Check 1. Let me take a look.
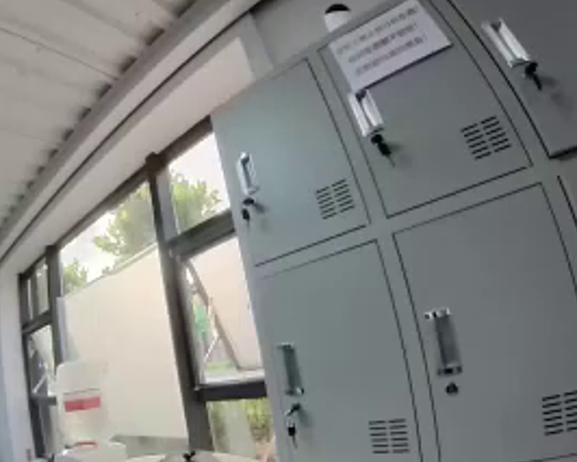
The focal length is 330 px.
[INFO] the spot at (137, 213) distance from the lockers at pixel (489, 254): 2.11 m
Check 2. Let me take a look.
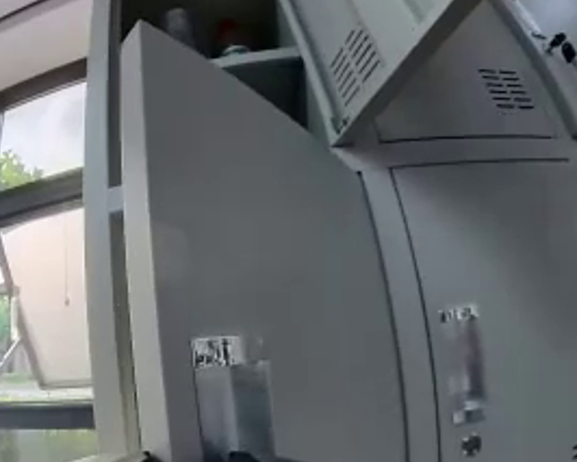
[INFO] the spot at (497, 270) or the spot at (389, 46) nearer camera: The spot at (389, 46)
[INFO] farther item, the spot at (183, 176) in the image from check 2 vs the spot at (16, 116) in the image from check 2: The spot at (16, 116) in the image from check 2
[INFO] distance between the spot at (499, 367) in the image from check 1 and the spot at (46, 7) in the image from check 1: 2.04 m
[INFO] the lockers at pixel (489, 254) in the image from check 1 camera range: 0.53 m
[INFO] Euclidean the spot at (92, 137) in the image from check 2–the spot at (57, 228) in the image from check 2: 1.01 m
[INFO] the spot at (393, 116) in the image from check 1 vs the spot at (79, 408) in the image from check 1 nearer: The spot at (393, 116) in the image from check 1
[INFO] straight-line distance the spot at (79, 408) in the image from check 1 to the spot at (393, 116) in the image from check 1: 1.73 m
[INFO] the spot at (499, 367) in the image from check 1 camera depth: 0.48 m
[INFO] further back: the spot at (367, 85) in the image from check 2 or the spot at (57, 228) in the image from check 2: The spot at (57, 228) in the image from check 2
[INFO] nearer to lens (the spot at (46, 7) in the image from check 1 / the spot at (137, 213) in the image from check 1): The spot at (46, 7) in the image from check 1
